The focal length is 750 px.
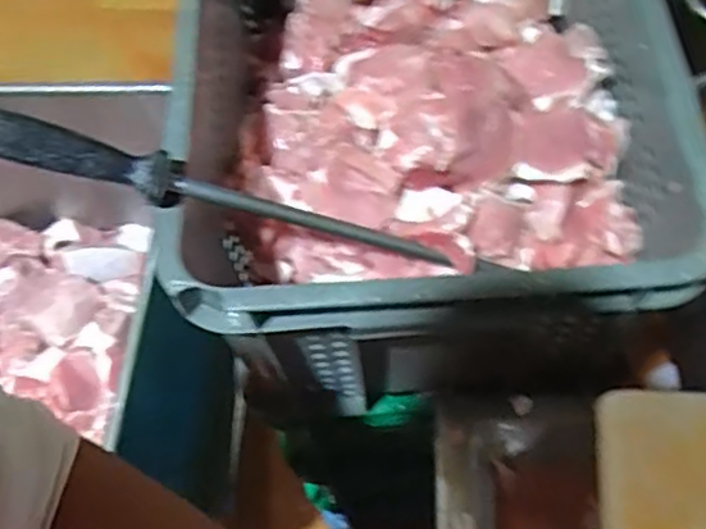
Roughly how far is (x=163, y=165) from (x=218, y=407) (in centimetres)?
80.9

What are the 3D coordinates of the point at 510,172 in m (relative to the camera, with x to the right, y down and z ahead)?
(0.117, -0.068, 0.555)

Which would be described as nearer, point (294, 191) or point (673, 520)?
point (673, 520)

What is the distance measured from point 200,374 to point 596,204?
0.777 meters

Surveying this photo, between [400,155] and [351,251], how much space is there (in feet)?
0.292

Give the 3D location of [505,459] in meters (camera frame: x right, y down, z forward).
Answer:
(0.116, 0.148, 0.566)

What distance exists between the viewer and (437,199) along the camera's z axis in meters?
0.549

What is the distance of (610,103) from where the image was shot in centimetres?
60.4

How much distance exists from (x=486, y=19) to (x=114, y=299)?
73.1 cm

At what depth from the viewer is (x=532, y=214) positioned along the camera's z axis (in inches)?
22.63

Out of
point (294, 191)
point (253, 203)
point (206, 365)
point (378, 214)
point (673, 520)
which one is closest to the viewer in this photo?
point (673, 520)

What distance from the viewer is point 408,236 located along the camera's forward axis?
0.546m

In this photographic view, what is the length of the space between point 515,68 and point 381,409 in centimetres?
31.9

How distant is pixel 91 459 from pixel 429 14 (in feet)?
1.687

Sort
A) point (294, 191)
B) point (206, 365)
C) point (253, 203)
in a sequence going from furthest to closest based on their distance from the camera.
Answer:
point (206, 365), point (294, 191), point (253, 203)

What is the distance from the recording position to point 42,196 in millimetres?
1264

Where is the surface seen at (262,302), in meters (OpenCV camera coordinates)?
(-0.055, 0.023, 0.454)

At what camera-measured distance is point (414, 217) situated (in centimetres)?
55.8

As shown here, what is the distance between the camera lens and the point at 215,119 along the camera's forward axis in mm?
605

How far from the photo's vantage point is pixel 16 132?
1.454 ft

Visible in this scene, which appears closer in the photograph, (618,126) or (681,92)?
(681,92)

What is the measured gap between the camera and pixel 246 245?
641 millimetres
